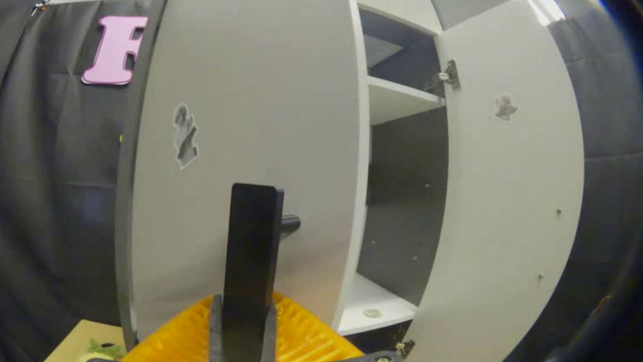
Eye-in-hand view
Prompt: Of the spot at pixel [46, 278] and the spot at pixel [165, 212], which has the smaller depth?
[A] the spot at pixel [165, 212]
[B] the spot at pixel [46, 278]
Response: A

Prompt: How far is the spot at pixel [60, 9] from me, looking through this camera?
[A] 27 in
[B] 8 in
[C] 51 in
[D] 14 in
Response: D

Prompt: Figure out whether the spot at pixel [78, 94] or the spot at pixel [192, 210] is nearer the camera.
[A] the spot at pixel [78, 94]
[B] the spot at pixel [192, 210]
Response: B

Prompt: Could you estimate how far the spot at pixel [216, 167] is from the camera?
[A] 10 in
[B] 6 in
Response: B

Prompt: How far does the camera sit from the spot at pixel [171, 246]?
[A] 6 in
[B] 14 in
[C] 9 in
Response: A

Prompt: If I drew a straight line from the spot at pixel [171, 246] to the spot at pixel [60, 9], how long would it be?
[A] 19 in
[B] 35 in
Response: B

